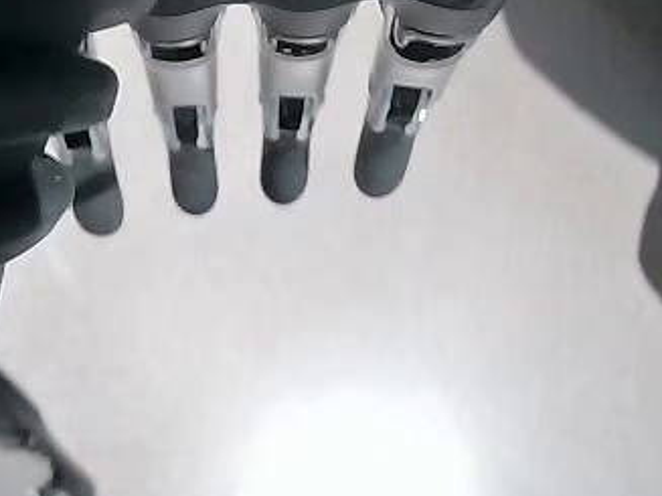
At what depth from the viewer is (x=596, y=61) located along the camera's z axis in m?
0.801

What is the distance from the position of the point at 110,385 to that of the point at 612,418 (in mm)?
523

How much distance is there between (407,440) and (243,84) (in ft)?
1.354

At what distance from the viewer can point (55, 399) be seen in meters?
0.549

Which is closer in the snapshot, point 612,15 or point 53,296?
point 53,296

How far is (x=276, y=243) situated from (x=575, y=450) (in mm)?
377

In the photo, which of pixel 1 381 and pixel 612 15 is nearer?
pixel 1 381

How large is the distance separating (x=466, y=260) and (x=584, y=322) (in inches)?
5.67

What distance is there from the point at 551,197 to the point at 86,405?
1.797 feet

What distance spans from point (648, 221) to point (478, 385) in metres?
0.282

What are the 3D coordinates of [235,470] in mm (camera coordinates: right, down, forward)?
(-90, 217, 575)

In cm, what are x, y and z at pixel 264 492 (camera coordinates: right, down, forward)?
(-6.3, 23.9, 57.6)

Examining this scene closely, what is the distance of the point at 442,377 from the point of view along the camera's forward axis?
653 millimetres

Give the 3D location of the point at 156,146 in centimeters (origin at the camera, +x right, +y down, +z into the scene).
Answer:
(-18.1, -10.4, 63.9)

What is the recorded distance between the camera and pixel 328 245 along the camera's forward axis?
2.162 ft

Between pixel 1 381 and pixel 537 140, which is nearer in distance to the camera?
pixel 1 381

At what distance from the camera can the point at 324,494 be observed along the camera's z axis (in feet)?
1.938

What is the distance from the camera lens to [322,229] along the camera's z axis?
0.662 metres

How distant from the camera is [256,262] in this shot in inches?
24.97

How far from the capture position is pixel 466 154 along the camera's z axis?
2.386 ft

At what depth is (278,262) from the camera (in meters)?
0.641
